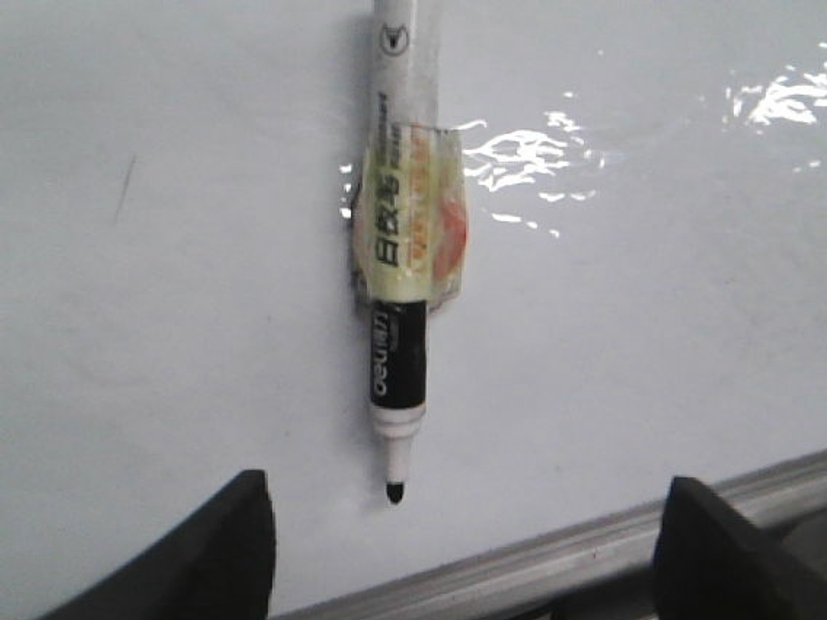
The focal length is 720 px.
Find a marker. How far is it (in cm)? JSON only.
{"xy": [405, 25], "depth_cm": 15.5}
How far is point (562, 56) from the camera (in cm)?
19.2
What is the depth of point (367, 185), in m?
0.170
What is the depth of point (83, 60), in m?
0.167
